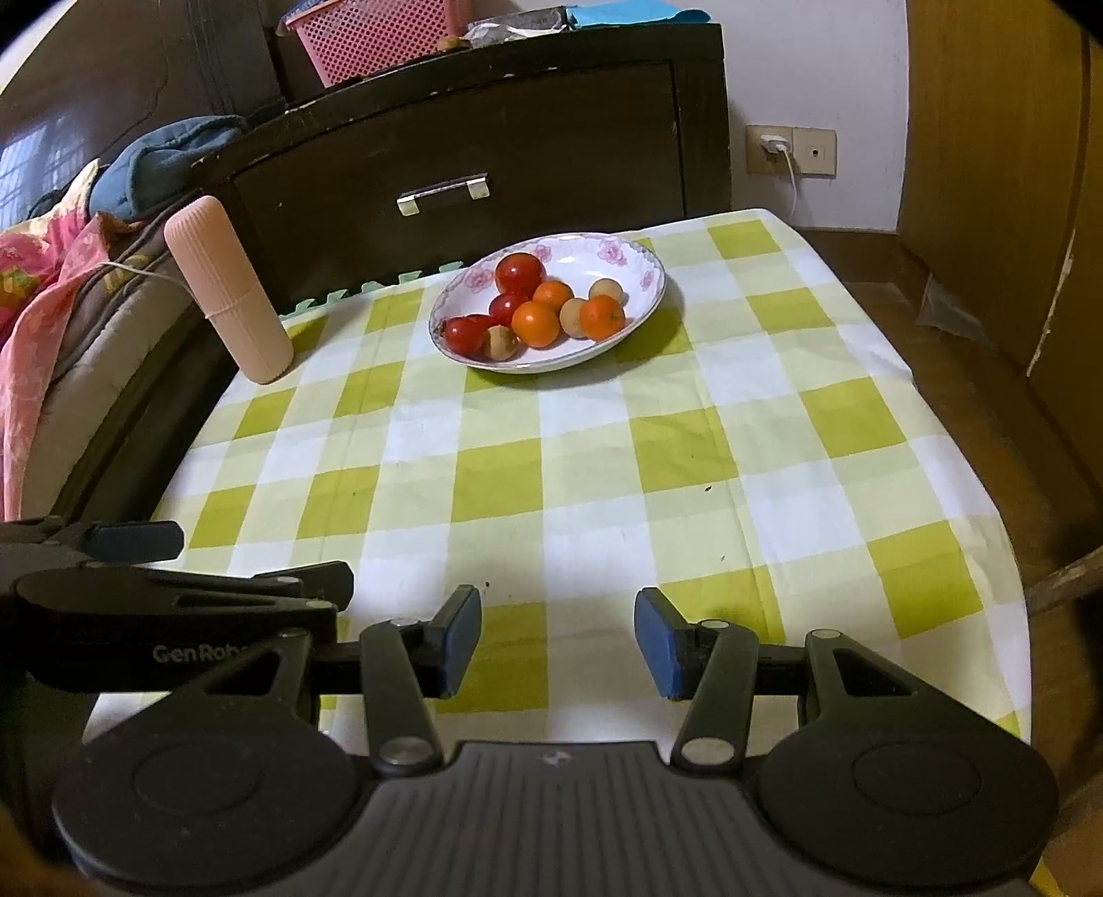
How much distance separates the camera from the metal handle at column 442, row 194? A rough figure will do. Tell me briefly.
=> Measured from the camera, the metal handle at column 442, row 194 is 0.42 m away.
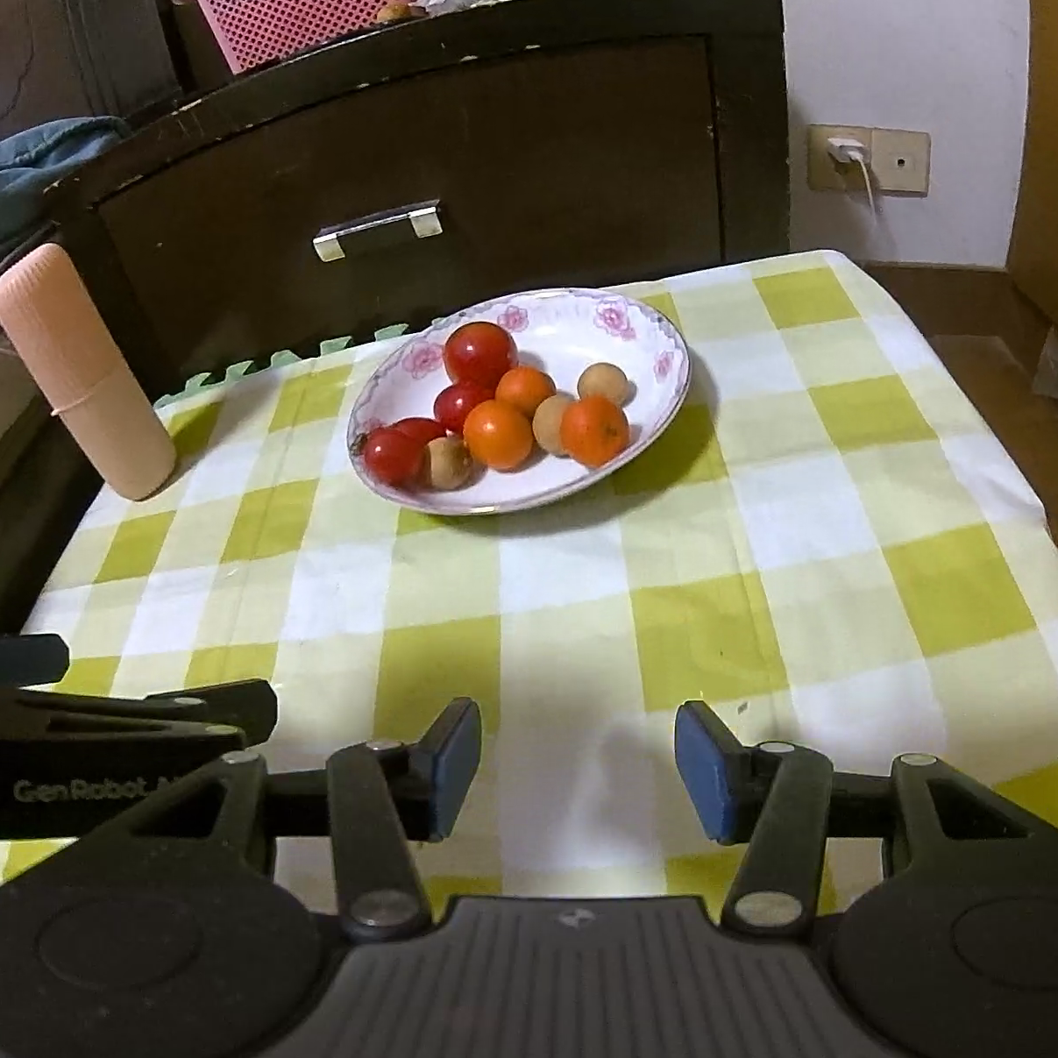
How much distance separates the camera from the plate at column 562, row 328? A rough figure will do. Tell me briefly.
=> Measured from the camera, the plate at column 562, row 328 is 0.38 m away.
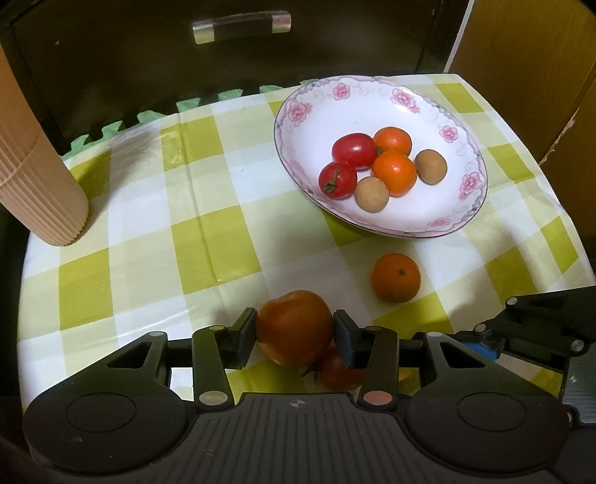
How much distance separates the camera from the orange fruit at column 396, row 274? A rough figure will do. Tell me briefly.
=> Measured from the camera, the orange fruit at column 396, row 274 is 0.17 m away.
